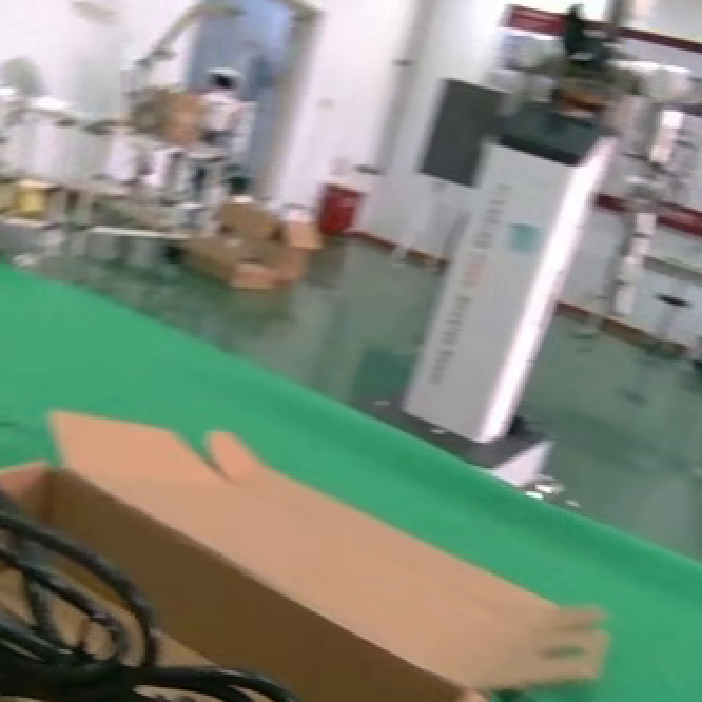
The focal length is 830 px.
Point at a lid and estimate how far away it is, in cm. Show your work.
Location: (466, 625)
Edges: (54, 420), (589, 678)
Apparent span = sqrt((589 - 54)**2 + (678 - 420)**2) = 594 px
Actual span ~ 30.9 cm
Depth = focal length * actual span / apparent span = 830 * 30.9 / 594 = 43.2 cm
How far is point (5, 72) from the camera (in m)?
4.320
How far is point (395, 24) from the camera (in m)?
6.025
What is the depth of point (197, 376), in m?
0.783
